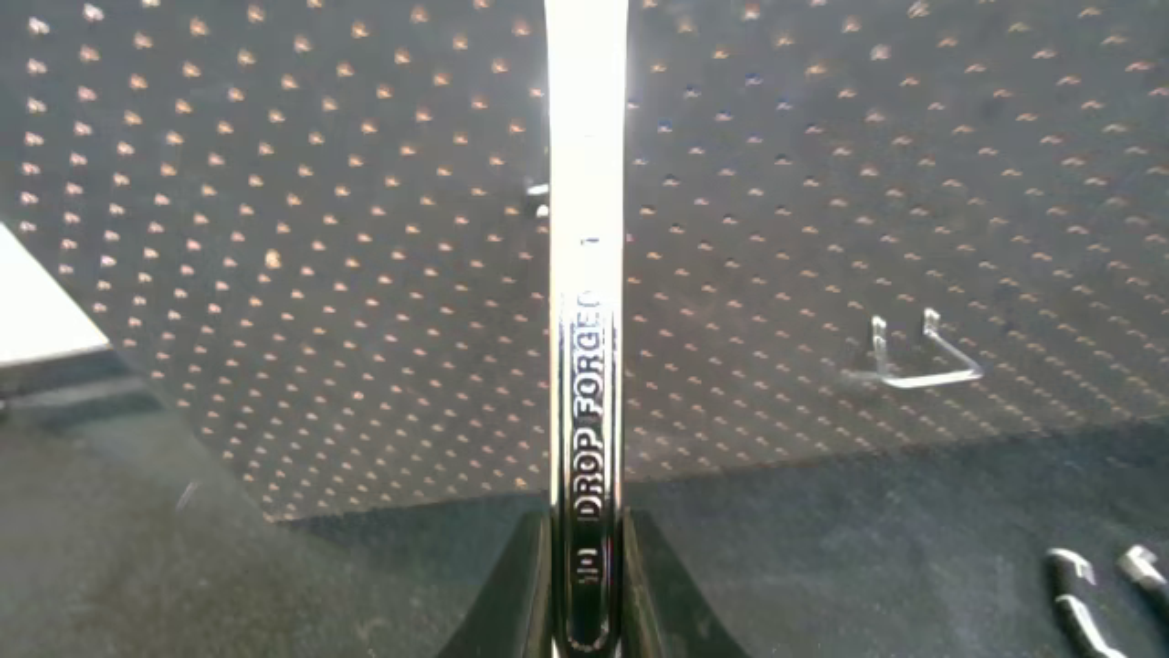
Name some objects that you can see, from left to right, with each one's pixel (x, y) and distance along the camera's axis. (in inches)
- metal pegboard hook: [539, 192], 11.0 in
- metal pegboard hook: [883, 371], 13.6 in
- black and silver tool: [1073, 578], 12.7 in

